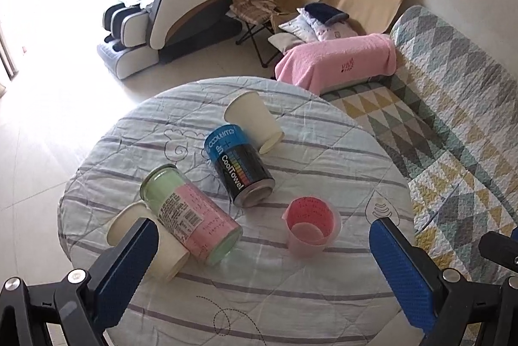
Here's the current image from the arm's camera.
In a horizontally flipped copy of this image, which side of the pink measuring cup at pixel (310, 225) would the pink-and-green canister be on, right or left?
Answer: right
In a horizontally flipped copy of this image, which side of the pink measuring cup at pixel (310, 225) would the pink-and-green canister be on, right or left?
Answer: right
